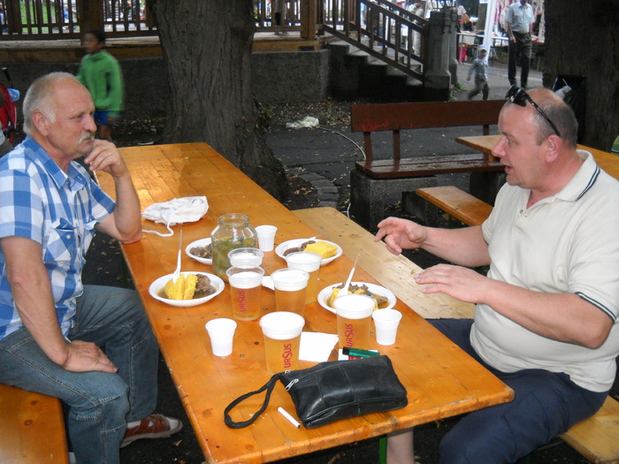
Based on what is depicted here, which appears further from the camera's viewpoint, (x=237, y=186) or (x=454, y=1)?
(x=454, y=1)

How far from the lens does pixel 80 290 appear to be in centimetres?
289

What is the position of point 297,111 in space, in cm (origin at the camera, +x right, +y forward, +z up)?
(-24, 1288, 237)

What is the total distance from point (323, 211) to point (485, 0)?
21.7m

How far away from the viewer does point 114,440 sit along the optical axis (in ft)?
8.66

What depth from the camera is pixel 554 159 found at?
245cm

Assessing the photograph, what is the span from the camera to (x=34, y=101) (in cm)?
274

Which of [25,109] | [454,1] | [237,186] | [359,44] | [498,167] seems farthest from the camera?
[454,1]

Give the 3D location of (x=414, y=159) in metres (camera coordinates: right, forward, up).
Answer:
(1.09, 6.76, 0.75)

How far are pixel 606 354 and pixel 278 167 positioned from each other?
16.6 ft

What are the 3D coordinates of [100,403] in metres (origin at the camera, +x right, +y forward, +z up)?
(-0.82, 2.55, -0.67)

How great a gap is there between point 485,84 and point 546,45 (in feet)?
17.6

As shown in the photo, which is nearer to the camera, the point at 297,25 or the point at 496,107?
the point at 496,107

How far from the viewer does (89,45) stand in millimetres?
8258

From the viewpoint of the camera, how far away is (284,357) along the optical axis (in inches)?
79.4

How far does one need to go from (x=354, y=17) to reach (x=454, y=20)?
3068 mm

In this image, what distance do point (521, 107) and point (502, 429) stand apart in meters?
1.19

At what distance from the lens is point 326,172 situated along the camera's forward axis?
28.0ft

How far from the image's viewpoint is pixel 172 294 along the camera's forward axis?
8.23 ft

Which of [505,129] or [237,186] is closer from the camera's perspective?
[505,129]

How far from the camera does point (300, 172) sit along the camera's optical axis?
847 centimetres

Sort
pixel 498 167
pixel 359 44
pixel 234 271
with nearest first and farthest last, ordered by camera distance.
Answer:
pixel 234 271 < pixel 498 167 < pixel 359 44

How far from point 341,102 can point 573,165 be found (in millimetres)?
11819
